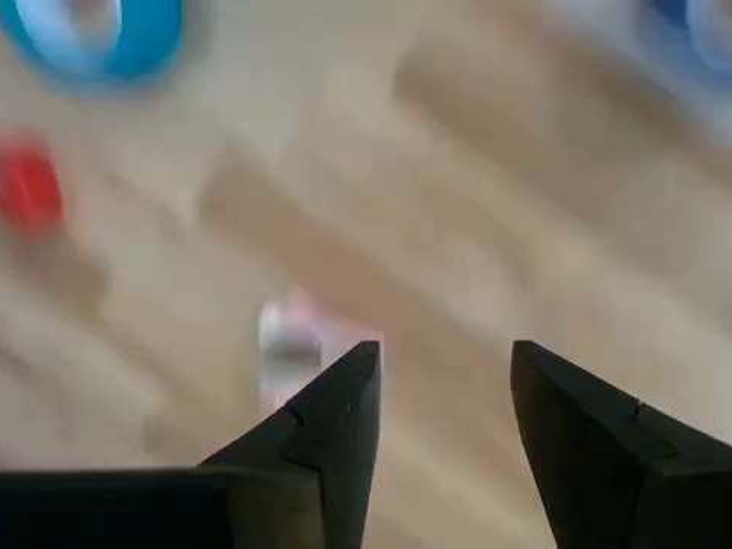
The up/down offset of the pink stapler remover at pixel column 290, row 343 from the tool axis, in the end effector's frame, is 5.2 centimeters down.
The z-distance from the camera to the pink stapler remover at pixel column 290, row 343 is 22.4 centimeters.
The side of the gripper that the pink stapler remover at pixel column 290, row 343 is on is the left.
